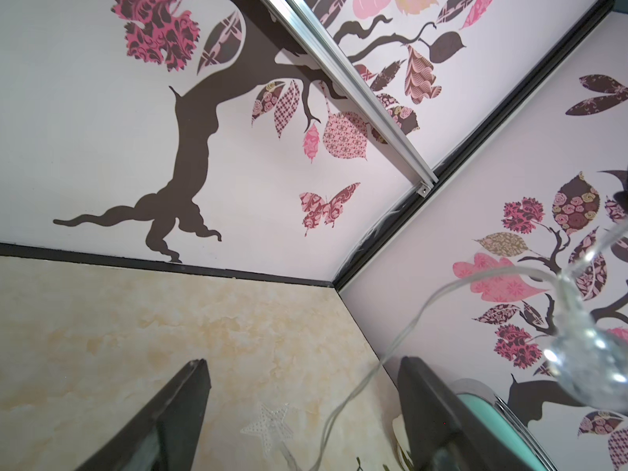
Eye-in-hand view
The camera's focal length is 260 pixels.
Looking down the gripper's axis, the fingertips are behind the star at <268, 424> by 15.9 cm.
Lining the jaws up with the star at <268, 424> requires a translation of 4.8 cm left and 32.8 cm down.
